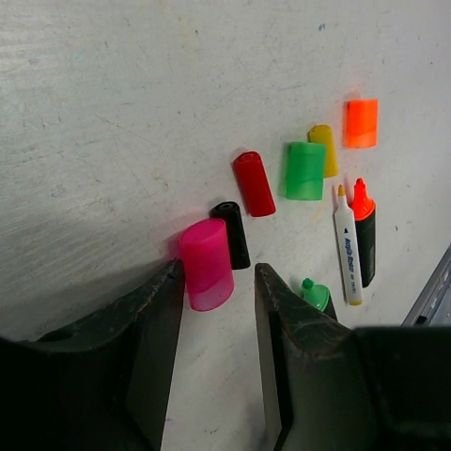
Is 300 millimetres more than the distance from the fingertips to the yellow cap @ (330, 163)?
Yes.
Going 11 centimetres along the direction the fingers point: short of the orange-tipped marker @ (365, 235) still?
No.
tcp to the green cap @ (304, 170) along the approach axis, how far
6.5 centimetres.
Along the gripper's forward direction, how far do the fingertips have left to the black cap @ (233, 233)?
2.0 centimetres.
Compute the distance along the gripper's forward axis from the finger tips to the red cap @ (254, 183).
4.2 centimetres.
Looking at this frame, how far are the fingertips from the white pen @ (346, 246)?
14.7 centimetres.
